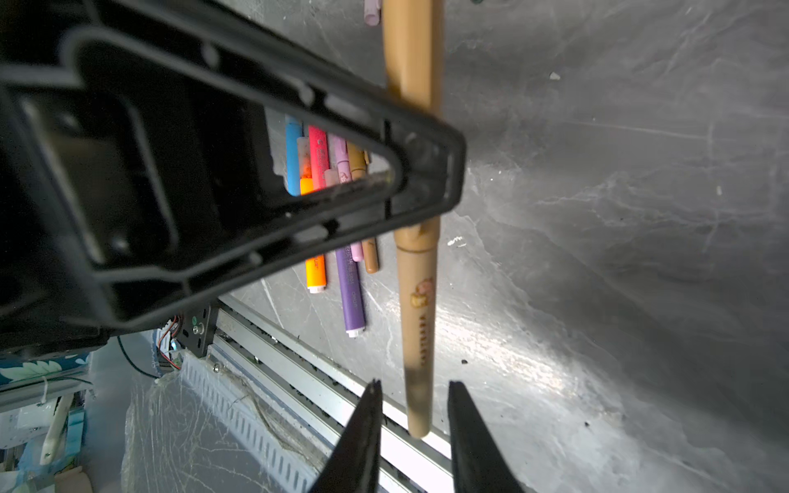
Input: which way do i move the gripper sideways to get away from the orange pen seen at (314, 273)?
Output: Right.
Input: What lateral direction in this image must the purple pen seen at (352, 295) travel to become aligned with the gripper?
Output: Right.
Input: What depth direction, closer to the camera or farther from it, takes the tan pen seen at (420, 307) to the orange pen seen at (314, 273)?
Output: Farther.
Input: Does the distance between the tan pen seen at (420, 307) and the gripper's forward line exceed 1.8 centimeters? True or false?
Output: True.
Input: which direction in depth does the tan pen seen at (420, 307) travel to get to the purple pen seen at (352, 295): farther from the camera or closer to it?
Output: Farther.
